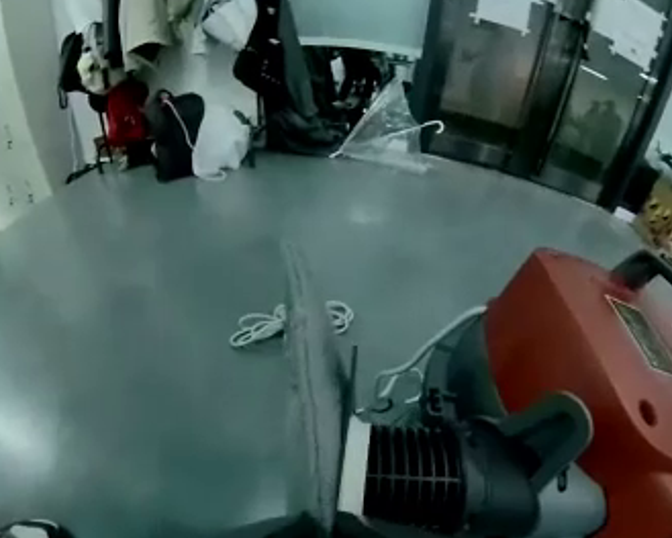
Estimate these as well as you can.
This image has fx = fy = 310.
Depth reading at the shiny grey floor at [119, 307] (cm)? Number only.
78.3
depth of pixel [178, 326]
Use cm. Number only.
73.7
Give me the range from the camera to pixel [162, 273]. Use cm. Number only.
92.1
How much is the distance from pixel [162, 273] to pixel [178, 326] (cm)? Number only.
27.2
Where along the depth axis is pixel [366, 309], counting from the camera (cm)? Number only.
83.5
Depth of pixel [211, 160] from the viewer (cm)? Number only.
162.5
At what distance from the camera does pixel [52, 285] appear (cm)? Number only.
85.8
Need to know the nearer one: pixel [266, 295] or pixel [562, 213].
pixel [266, 295]
